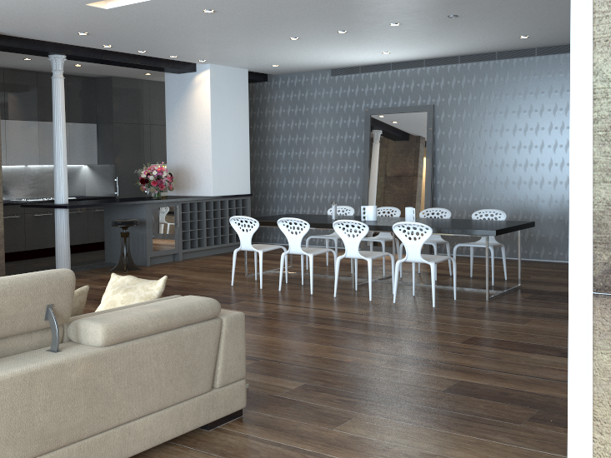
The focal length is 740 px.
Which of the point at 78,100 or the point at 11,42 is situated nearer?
the point at 11,42

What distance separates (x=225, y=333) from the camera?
401 centimetres

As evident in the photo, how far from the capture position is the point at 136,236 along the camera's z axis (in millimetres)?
10592

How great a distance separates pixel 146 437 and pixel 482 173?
324 inches

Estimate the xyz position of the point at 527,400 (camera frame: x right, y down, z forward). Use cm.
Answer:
(130, 101, 439)

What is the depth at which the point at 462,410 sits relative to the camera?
424 cm

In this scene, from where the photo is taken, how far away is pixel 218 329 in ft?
13.0

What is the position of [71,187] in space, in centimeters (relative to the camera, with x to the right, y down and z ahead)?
(-413, -73, 1298)

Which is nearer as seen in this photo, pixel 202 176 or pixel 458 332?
pixel 458 332

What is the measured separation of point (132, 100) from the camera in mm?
13008

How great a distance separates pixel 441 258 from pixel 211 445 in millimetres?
4181

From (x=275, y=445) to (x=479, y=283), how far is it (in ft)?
17.5

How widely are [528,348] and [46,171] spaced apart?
9426 mm

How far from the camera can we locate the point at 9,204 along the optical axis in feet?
36.5

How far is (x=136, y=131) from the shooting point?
517 inches

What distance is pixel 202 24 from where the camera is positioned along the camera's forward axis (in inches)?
322

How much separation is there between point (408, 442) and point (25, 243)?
9076mm

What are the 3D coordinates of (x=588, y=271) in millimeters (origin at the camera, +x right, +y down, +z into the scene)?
(1149, 170, 3029)

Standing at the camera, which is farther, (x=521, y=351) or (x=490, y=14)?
(x=490, y=14)

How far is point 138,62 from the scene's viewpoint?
1052 cm

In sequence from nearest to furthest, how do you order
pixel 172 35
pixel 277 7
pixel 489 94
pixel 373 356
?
1. pixel 373 356
2. pixel 277 7
3. pixel 172 35
4. pixel 489 94

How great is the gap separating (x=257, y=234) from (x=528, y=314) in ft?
23.6

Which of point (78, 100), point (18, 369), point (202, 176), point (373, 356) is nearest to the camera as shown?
point (18, 369)
